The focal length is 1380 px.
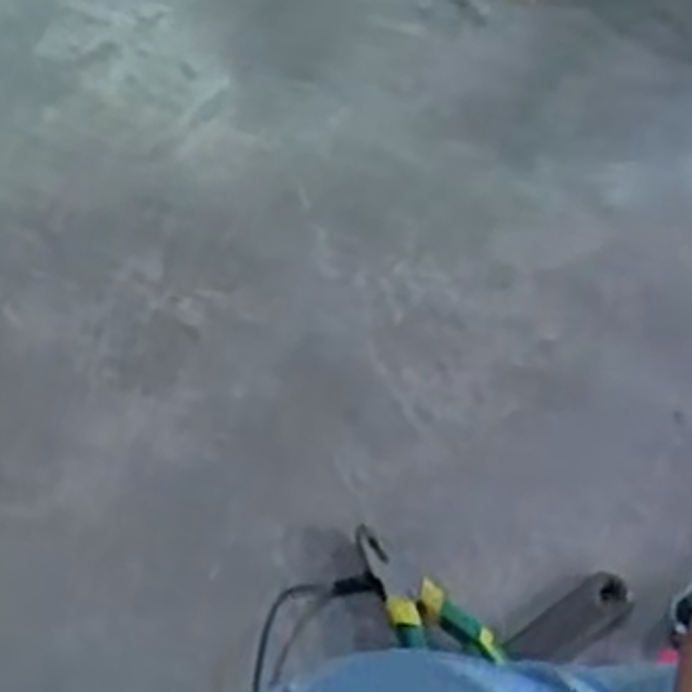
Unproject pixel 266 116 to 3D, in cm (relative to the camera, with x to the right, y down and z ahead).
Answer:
(-7.7, -22.1, 131.9)

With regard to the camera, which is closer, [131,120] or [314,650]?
[314,650]

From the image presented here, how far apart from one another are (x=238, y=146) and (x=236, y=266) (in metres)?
0.171

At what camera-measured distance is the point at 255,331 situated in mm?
1147

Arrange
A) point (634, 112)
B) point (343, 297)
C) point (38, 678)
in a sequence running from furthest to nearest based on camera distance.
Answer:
point (634, 112)
point (343, 297)
point (38, 678)

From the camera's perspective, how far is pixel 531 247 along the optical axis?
1.210 meters

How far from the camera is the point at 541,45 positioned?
1416 mm

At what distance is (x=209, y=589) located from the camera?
39.76 inches

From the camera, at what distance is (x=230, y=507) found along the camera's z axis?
3.459 ft

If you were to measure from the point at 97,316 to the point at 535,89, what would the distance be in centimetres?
50.5

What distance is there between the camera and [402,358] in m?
1.143

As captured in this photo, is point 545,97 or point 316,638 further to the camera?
point 545,97

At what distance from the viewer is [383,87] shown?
136.0 centimetres

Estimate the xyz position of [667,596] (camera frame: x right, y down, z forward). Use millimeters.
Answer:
(224, 173, 976)

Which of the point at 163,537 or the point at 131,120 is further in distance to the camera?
the point at 131,120

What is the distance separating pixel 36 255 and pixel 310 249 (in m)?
0.244

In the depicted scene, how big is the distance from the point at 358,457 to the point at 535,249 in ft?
0.865

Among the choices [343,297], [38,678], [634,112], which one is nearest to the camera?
[38,678]

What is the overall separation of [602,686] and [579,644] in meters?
0.453

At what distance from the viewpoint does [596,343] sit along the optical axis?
1.143m

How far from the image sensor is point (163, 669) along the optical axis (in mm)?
977

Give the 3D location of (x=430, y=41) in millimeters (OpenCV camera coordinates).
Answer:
(86, -311, 1390)

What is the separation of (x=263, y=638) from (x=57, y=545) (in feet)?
0.587
